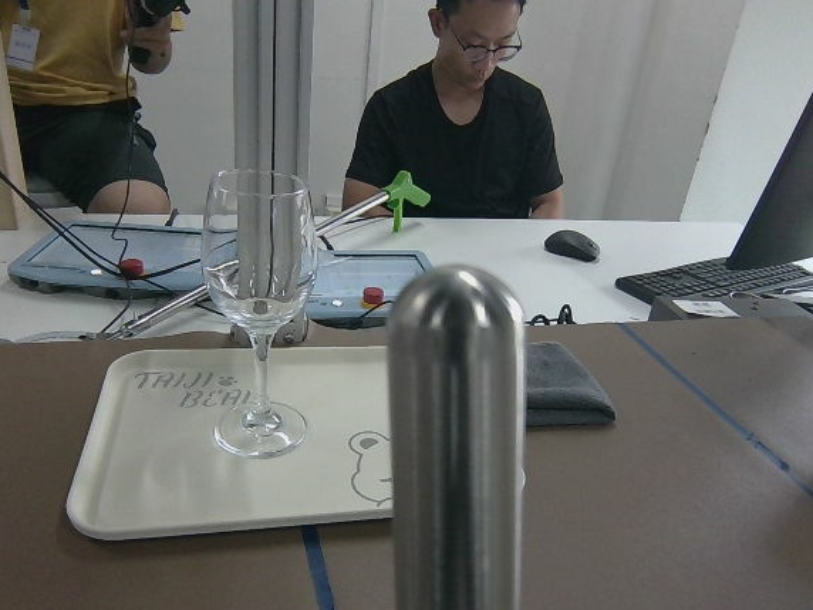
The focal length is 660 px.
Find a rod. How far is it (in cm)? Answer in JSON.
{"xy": [455, 469], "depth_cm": 8.7}
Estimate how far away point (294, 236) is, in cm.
41.7
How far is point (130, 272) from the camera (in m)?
0.912
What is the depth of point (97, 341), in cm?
60.9
